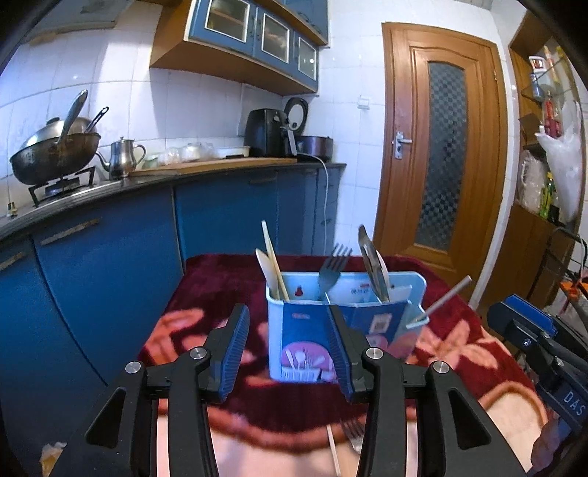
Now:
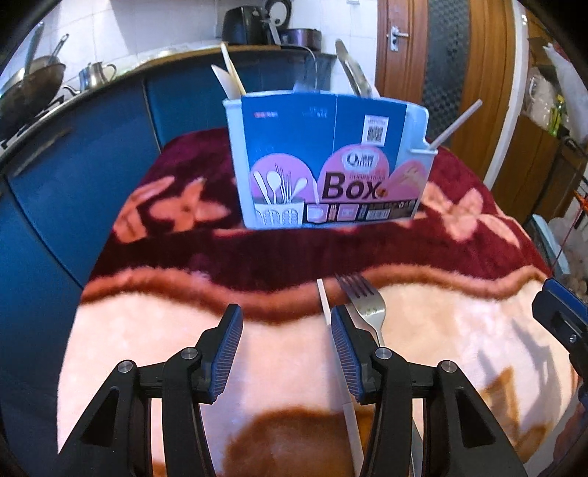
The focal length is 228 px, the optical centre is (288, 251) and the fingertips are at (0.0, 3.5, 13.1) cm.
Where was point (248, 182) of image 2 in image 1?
[279, 354]
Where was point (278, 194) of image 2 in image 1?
[301, 364]
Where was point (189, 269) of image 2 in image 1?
[229, 410]
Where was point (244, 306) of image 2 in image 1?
[274, 442]
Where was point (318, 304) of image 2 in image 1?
[327, 442]
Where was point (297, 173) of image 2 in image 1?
[318, 353]
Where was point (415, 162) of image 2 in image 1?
[409, 334]
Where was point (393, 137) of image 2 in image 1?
[393, 325]
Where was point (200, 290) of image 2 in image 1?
[240, 428]
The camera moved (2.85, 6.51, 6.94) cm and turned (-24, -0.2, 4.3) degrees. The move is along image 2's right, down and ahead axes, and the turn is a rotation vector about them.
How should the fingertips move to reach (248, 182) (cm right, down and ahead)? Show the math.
Same point in image 1: (279, 354)
Lens distortion: too large to triangulate
Depth ≈ 17.9 cm
Right of the camera ≈ -3.3 cm
Down from the camera ≈ -5.6 cm
From the fingertips = (right, down, depth) - fingertips = (-3.3, -5.6, 17.9) - (0.0, 3.5, 13.1) = (-3.3, -9.1, 4.8) cm
Is that point where the fingertips would close? no
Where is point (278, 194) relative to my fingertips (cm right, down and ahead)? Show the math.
Same point in image 1: (301, 364)
Lens distortion: too large to triangulate
Depth ≈ 18.1 cm
Right of the camera = (x - centre x) * depth / focal length = (278 - 288) * 18.1 / 228 = -0.8 cm
Down from the camera = (y - centre y) * depth / focal length = (194 - 251) * 18.1 / 228 = -4.5 cm
From the fingertips = (right, down, depth) - fingertips = (-0.8, -4.5, 18.1) - (0.0, 3.5, 13.1) = (-0.8, -8.0, 5.0) cm
Is that point where the fingertips would close? no
